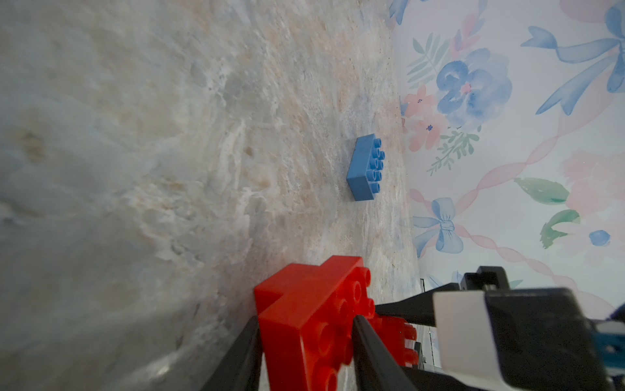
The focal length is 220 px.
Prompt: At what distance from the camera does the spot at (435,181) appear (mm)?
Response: 538 millimeters from the camera.

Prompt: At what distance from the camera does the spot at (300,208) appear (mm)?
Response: 143 millimeters from the camera.

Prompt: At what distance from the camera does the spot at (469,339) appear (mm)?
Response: 85 millimeters from the camera.

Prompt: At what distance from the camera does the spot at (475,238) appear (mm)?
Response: 531 millimeters from the camera.

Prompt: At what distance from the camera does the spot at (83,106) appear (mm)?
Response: 60 millimeters from the camera.

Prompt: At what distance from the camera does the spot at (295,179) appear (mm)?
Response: 141 millimeters from the camera.

